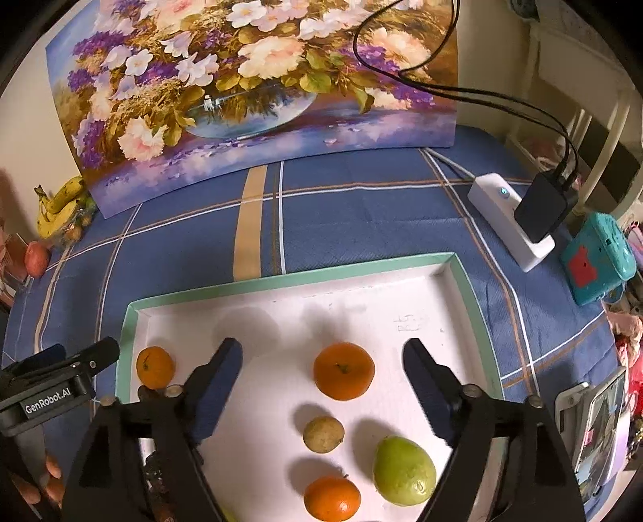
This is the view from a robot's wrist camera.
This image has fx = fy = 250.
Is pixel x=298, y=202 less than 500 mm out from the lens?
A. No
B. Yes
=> B. Yes
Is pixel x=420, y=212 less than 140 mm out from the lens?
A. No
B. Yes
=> A. No
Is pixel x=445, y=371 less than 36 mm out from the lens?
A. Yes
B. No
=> B. No
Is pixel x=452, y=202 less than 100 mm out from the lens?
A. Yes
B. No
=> B. No
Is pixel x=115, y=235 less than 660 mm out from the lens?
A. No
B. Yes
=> B. Yes
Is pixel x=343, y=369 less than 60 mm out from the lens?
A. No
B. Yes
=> A. No
